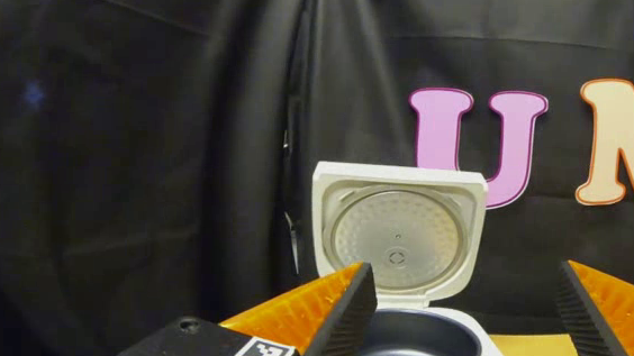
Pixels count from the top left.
is the camera less than 900 mm away from pixel (627, 99)
(Y/N)

Y

depth from camera for pixel (489, 334)
(in mm)

767 mm

Depth-wise, how much farther is pixel (242, 236) than pixel (417, 321)? (in mm)

320 mm

